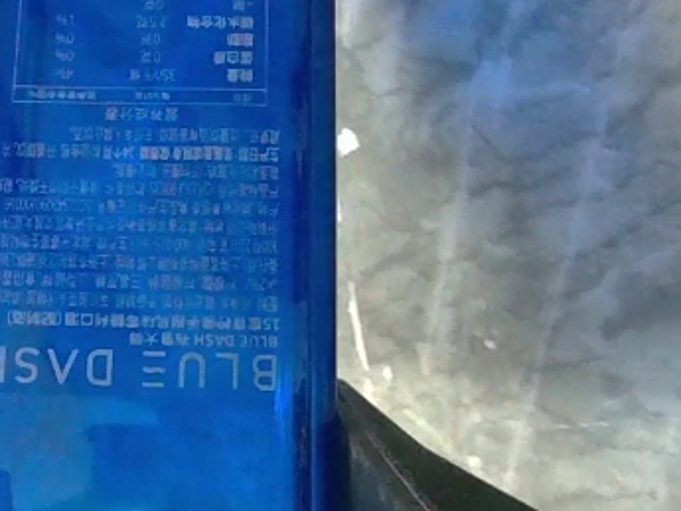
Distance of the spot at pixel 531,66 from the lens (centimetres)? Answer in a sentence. Judging by eye, the spot at pixel 531,66 is 17.9 cm from the camera.
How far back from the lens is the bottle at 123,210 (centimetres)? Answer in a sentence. The z-distance from the camera to the bottle at 123,210 is 12.0 cm.
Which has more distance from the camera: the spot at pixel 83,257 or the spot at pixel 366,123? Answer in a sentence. When the spot at pixel 366,123 and the spot at pixel 83,257 are compared by camera distance, the farther is the spot at pixel 366,123.
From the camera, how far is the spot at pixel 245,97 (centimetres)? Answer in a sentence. The camera sees the spot at pixel 245,97 at a depth of 12.7 cm.
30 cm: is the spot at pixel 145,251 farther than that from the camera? nope
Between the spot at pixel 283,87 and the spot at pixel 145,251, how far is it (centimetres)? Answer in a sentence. The direct distance between the spot at pixel 145,251 and the spot at pixel 283,87 works out to 3.2 cm.
